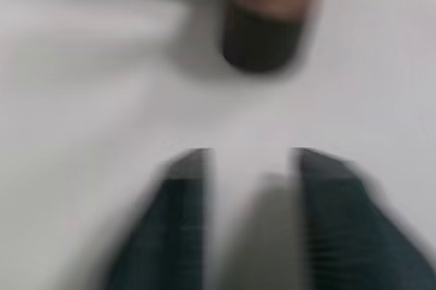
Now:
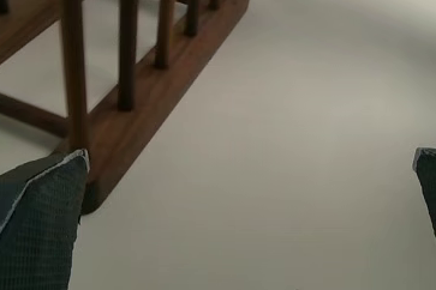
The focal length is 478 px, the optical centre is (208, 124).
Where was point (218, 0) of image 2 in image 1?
out of view
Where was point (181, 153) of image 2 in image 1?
out of view
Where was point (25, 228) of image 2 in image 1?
on the gripper
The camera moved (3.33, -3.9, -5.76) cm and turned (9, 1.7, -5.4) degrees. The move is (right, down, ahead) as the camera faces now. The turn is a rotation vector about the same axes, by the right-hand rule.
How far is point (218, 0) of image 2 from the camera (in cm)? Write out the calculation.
Same point in image 1: out of view, so can't triangulate
Depth ≈ 29.7 cm
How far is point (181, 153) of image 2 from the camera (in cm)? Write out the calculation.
Same point in image 1: out of view, so can't triangulate
Depth ≈ 22.7 cm
